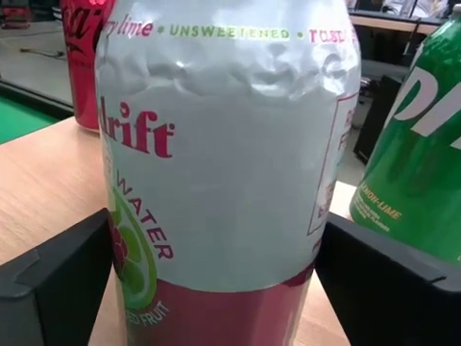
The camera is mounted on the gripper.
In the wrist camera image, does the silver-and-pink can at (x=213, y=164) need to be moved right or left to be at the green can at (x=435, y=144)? Right
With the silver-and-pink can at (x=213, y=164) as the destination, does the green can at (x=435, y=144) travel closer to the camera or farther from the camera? Closer
